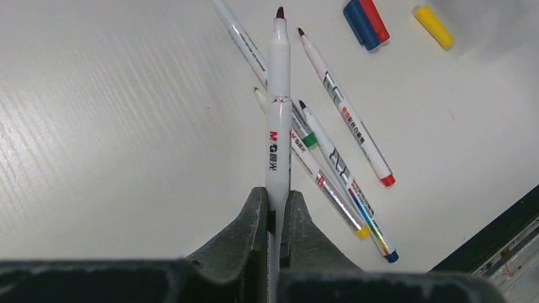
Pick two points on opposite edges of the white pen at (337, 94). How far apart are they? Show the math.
Actual size ≈ 13.5 cm
Edges: (298, 28), (391, 185)
Apparent size = √((391 - 298)² + (185 - 28)²) = 182 px
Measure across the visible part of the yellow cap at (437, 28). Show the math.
Actual size ≈ 4.2 cm
Edges: (418, 8), (451, 44)
Apparent size = √((451 - 418)² + (44 - 8)²) = 49 px
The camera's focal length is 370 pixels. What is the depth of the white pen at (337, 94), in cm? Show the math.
Distance from the camera = focal length × actual size / apparent size = 370 × 13.5 / 182 = 27.4 cm
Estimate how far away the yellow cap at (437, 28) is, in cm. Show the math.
Distance from the camera = focal length × actual size / apparent size = 370 × 4.2 / 49 = 31.7 cm
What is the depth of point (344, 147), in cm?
27.5
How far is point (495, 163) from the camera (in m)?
0.325
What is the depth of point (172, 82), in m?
0.238
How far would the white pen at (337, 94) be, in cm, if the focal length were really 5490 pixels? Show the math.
Distance from the camera = focal length × actual size / apparent size = 5490 × 13.5 / 182 = 407.2 cm
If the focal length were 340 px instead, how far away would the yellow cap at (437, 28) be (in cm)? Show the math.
Distance from the camera = focal length × actual size / apparent size = 340 × 4.2 / 49 = 29.1 cm
